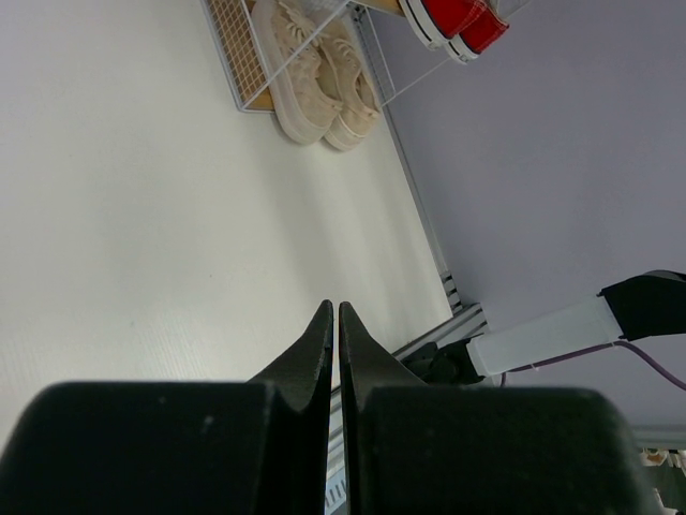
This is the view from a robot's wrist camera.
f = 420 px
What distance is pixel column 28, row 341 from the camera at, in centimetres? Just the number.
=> 37.9
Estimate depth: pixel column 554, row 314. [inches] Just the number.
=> 19.7
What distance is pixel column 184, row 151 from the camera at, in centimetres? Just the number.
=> 53.8
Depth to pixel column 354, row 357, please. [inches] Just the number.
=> 3.7
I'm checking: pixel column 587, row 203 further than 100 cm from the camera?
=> Nope
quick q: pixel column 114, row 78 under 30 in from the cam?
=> Yep
